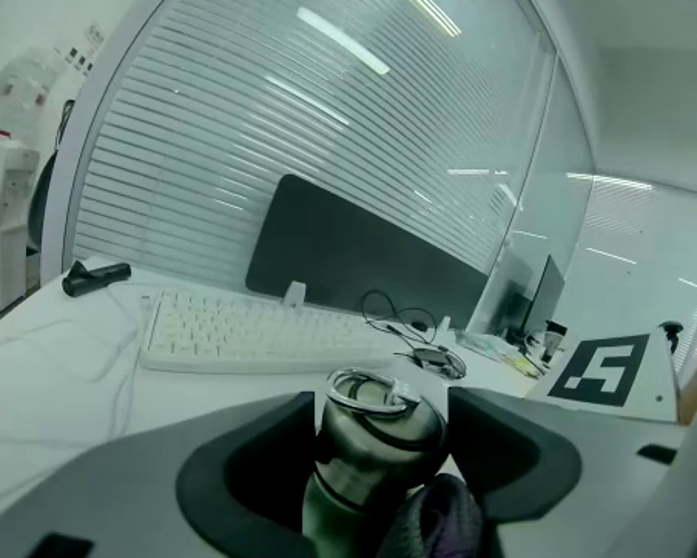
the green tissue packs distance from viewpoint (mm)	not in frame
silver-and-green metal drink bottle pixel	(352, 464)
